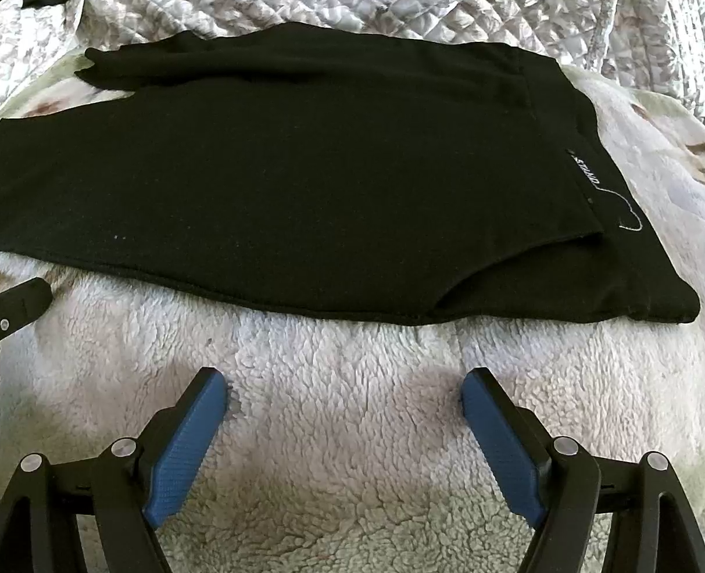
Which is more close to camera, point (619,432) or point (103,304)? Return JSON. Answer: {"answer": "point (619,432)"}
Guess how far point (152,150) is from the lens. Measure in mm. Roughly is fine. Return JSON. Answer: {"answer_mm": 180}
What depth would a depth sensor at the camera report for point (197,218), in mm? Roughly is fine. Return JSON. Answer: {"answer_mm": 146}
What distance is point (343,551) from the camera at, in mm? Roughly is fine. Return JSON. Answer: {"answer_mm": 82}
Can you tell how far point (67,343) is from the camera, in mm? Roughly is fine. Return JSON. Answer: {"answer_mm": 112}
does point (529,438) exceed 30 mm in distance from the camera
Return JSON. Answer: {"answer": true}
